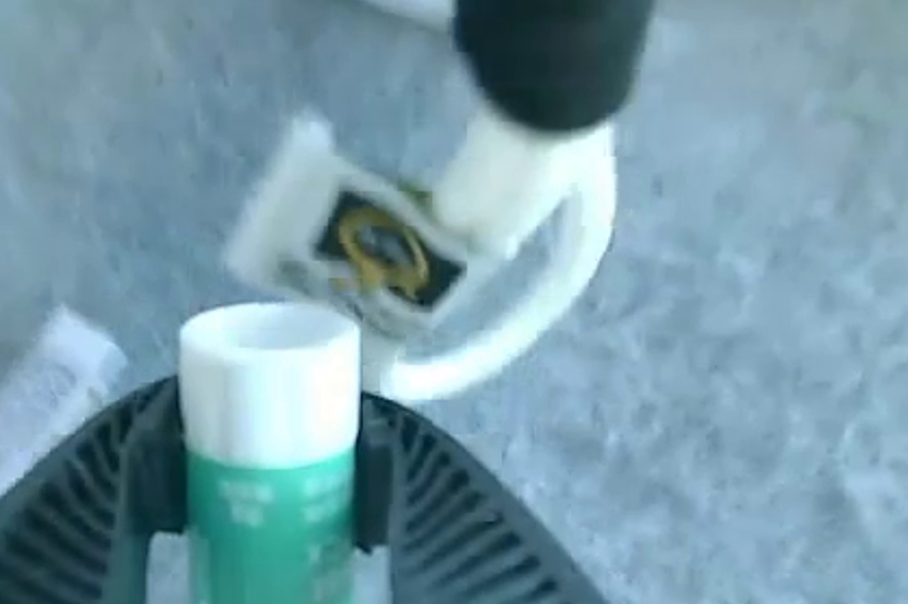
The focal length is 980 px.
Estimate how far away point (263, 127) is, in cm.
25.5
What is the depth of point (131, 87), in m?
0.261
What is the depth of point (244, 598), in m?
0.115
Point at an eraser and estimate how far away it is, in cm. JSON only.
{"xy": [14, 435], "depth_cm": 22.7}
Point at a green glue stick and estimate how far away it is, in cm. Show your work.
Location: (266, 529)
Edges: (190, 524), (352, 524)
Size in pixels = 352 - 190 = 162 px
Real size ~ 2.0 cm
Distance from the camera = focal length * real size / size in pixels = 980 * 2.0 / 162 = 12.1 cm
